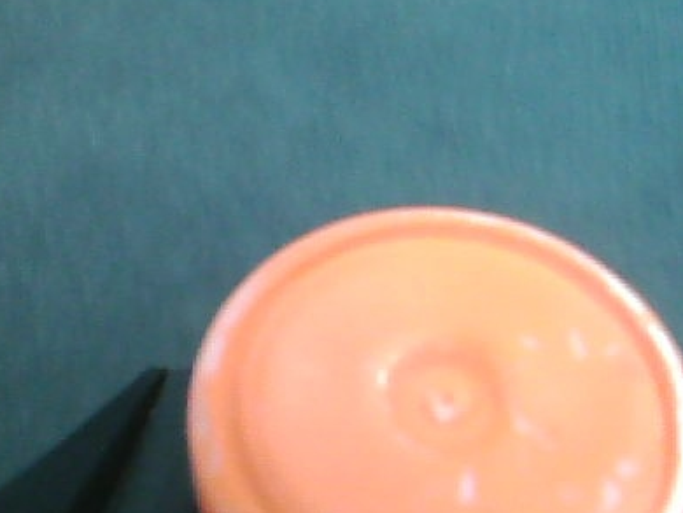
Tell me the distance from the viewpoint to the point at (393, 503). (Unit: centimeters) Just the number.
7.2

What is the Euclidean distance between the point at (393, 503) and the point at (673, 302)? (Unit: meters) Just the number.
0.136

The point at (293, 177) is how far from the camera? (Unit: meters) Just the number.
0.204

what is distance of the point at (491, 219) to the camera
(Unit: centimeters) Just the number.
9.1

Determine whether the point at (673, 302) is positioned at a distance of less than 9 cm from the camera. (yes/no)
No.

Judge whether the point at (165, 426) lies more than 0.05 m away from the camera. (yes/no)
Yes.

